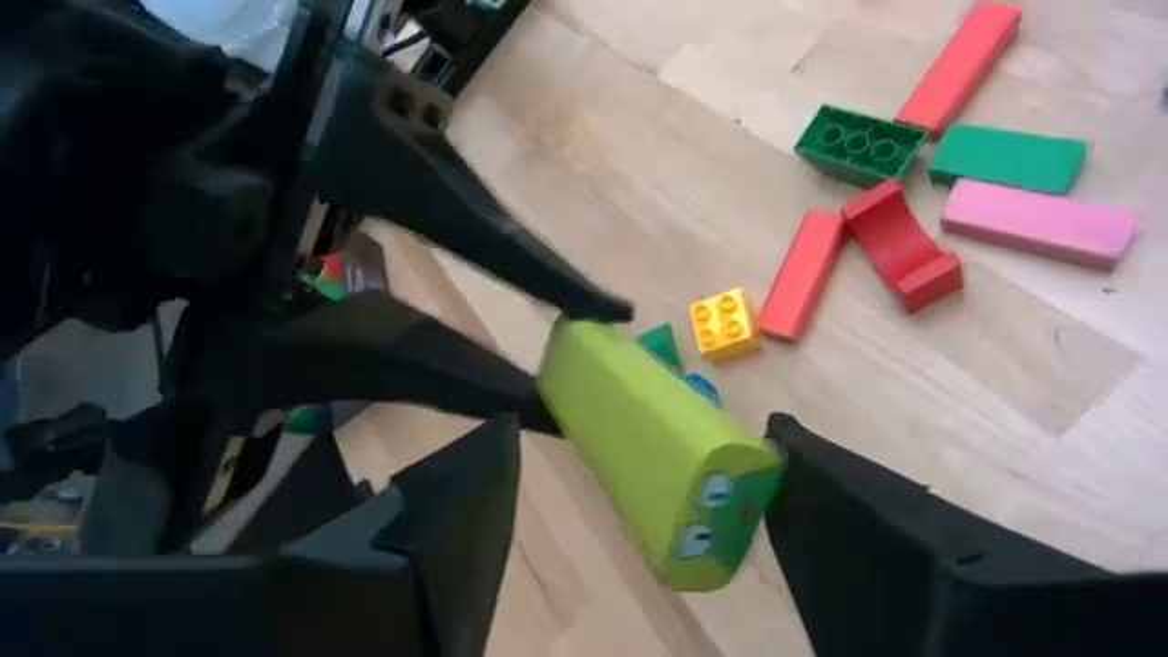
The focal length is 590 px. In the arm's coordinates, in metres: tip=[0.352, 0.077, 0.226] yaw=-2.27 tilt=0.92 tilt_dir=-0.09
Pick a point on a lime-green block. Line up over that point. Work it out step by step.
Lime-green block: at (687, 473)
Spot straight below the gripper: (645, 433)
Gap right in the image ≈ 0.013 m
Gap up in the image ≈ -0.008 m
Image right, in the arm's axes = (cos(yaw), sin(yaw)) = (cos(-2.27), sin(-2.27)) = (-0.644, -0.765)
Image up, in the arm's axes = (-sin(yaw), cos(yaw)) = (0.765, -0.644)
Move = gap right · image right + gap up · image up = 0.013 · (-0.644, -0.765) + (-0.008) · (0.765, -0.644) = (-0.014, -0.005) m
Target = tip + move = (0.352, 0.077) + (-0.014, -0.005) = (0.338, 0.072) m
Length of the move = √((-0.014)² + (-0.005)²) = 0.015 m
Lined up before moving (within 0.02 m)? 0.015 < 0.02, so yes
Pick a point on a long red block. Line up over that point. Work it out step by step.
Long red block: at (988, 30)
Spot straight below the gripper: (645, 433)
Gap right in the image ≈ 0.084 m
Gap up in the image ≈ 0.243 m
Image right, in the arm's axes = (cos(yaw), sin(yaw)) = (cos(-2.27), sin(-2.27)) = (-0.644, -0.765)
Image up, in the arm's axes = (-sin(yaw), cos(yaw)) = (0.765, -0.644)
Move = gap right · image right + gap up · image up = 0.084 · (-0.644, -0.765) + 0.243 · (0.765, -0.644) = (0.132, -0.221) m
Target = tip + move = (0.352, 0.077) + (0.132, -0.221) = (0.484, -0.144) m
Length of the move = √(0.132² + (-0.221)²) = 0.257 m
Lined up before moving (within 0.02 m)? 0.257 ≥ 0.02, so no
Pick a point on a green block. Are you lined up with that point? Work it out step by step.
Green block: at (1024, 161)
Spot straight below the gripper: (645, 433)
Gap right in the image ≈ 0.083 m
Gap up in the image ≈ 0.159 m
Image right, in the arm's axes = (cos(yaw), sin(yaw)) = (cos(-2.27), sin(-2.27)) = (-0.644, -0.765)
Image up, in the arm's axes = (-sin(yaw), cos(yaw)) = (0.765, -0.644)
Move = gap right · image right + gap up · image up = 0.083 · (-0.644, -0.765) + 0.159 · (0.765, -0.644) = (0.068, -0.166) m
Target = tip + move = (0.352, 0.077) + (0.068, -0.166) = (0.420, -0.089) m
Length of the move = √(0.068² + (-0.166)²) = 0.179 m
Lined up (within 0.02 m)? 0.179 ≥ 0.02, so no
